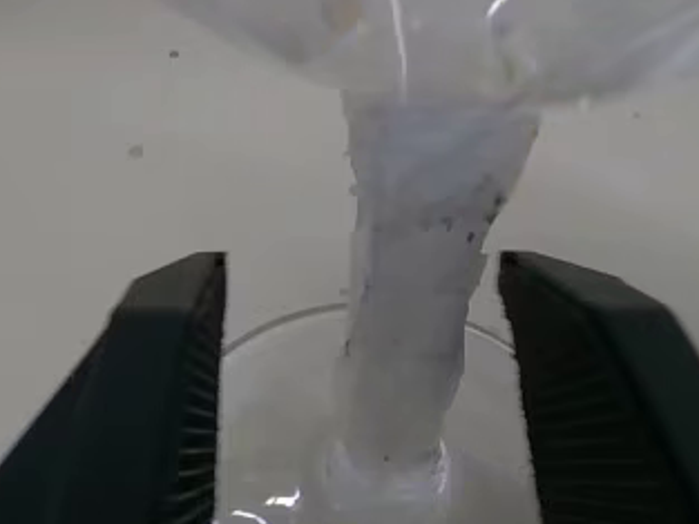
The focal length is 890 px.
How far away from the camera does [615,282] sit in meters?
0.088

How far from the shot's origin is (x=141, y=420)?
2.58 inches

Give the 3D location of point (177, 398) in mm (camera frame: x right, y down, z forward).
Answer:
(-13, 10, 68)

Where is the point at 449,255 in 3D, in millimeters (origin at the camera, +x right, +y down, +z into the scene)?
(10, -1, 90)

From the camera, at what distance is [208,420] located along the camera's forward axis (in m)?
0.075

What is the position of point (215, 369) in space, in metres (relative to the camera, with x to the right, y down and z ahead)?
(-0.012, 0.009, 0.079)

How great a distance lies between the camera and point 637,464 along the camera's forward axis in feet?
0.227

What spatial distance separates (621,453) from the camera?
72 mm

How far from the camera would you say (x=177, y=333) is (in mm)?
73

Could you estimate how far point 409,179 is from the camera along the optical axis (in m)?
0.085

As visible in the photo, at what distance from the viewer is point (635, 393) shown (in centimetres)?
7.1

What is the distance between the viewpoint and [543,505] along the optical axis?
0.293ft
